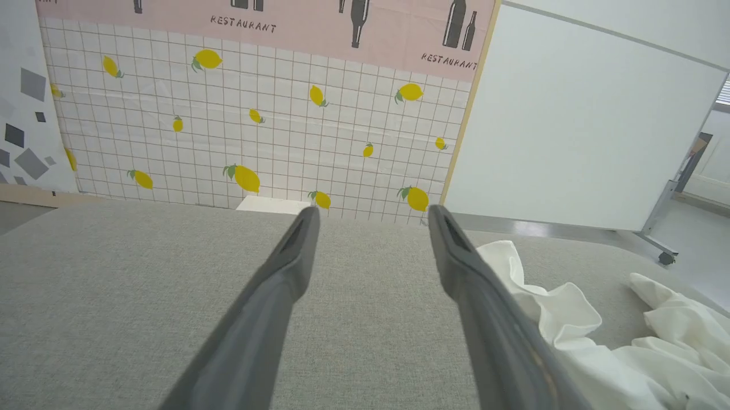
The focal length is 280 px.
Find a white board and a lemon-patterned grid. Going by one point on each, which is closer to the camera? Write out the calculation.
White board: at (591, 107), depth ~ 107.9 cm
Lemon-patterned grid: at (300, 148), depth ~ 92.5 cm
Comparison: 92.5 < 107.9
Answer: lemon-patterned grid
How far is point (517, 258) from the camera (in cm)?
33.2
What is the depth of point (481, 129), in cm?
109.6
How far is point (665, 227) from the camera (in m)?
1.266
